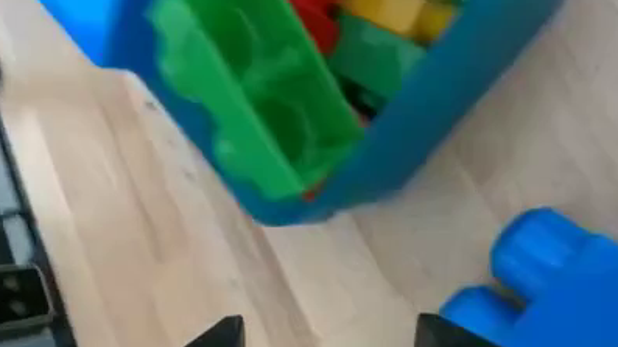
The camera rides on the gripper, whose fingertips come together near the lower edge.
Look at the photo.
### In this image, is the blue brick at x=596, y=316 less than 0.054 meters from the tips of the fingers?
no

